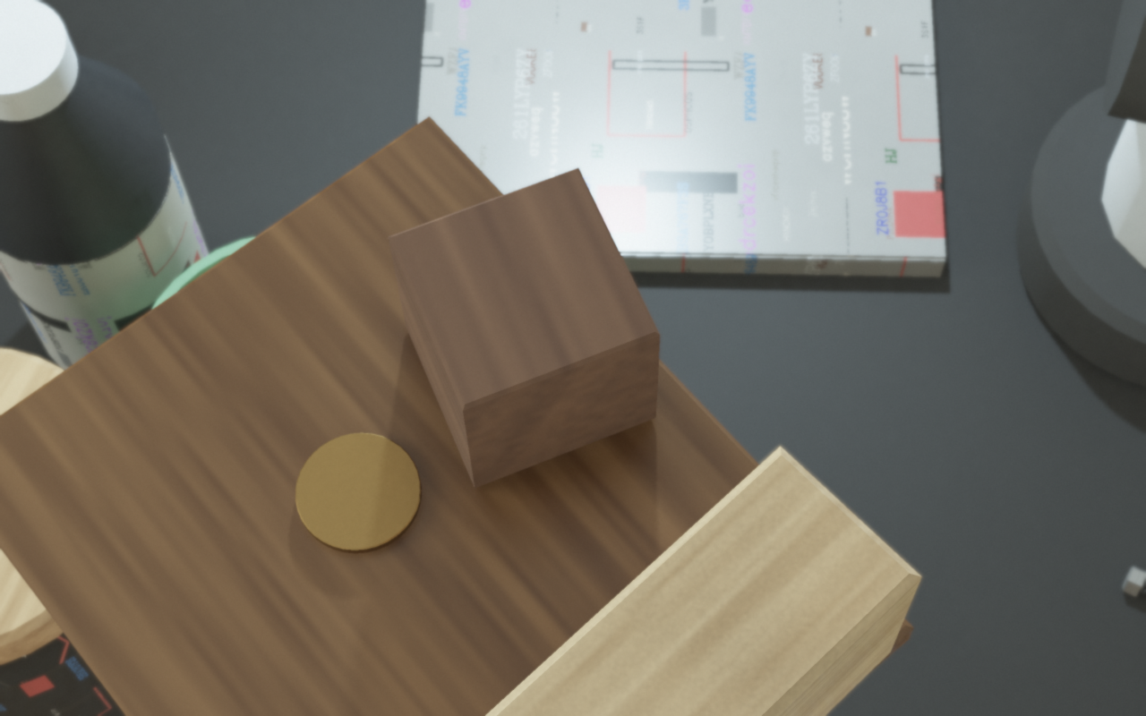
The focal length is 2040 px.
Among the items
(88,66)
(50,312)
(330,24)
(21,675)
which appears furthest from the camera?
(330,24)

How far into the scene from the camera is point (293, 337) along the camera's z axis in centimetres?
34.2

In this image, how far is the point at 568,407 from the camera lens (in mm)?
316

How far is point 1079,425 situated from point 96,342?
0.312 m

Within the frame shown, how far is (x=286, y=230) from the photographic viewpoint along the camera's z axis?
0.351m

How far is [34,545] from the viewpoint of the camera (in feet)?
1.071

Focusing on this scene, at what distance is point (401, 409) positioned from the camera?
1.102ft

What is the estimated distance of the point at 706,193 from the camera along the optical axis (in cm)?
68.3

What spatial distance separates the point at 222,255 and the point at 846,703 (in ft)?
0.757

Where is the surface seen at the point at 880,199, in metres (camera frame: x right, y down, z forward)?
(0.103, -0.053, 0.682)

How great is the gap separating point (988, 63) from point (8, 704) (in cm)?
40.3

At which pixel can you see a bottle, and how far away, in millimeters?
[83,189], 557 millimeters

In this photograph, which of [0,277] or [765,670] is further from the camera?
[0,277]

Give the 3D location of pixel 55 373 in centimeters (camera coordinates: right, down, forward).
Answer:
(-13.1, 0.4, 51.5)

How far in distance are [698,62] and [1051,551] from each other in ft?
0.676

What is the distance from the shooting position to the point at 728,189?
2.244 ft

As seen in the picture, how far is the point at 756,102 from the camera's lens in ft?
2.292

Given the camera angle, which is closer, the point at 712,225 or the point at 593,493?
the point at 593,493
